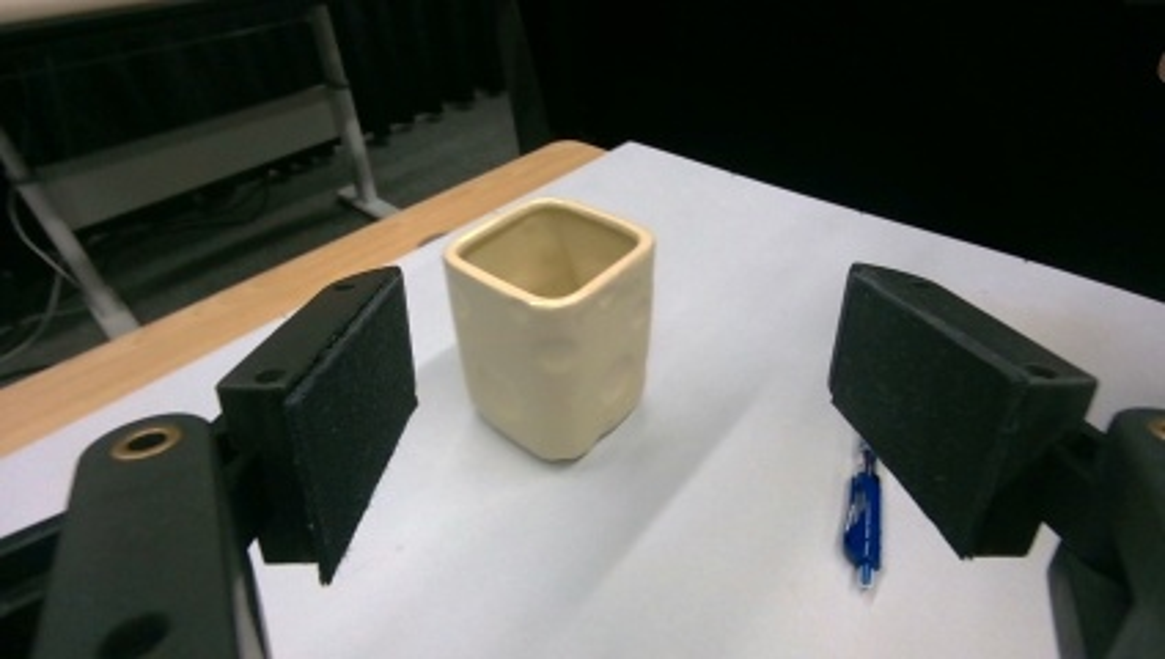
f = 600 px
Prompt: Counting items across the picture from one side, which side, right or left, should you count from for the blue pen at (864, 520) to be counted before the cream square cup at (548, 270)?
Response: Right.

Prompt: If you numbered the cream square cup at (548, 270) and the blue pen at (864, 520) from right to left, which would get number 1: the cream square cup at (548, 270) or the blue pen at (864, 520)?
Response: The blue pen.

